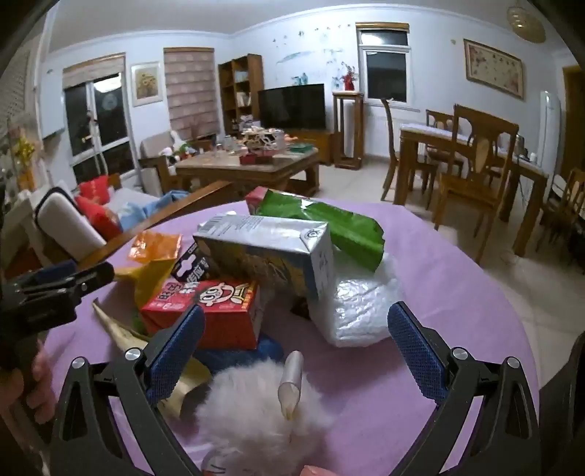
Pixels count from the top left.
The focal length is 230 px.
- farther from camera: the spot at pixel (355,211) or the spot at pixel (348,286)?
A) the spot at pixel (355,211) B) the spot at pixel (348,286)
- A)
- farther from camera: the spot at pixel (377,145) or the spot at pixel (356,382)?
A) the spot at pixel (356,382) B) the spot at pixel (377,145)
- B)
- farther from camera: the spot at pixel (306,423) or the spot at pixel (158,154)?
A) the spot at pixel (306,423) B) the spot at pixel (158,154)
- B)
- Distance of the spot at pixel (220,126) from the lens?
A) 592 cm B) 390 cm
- B)
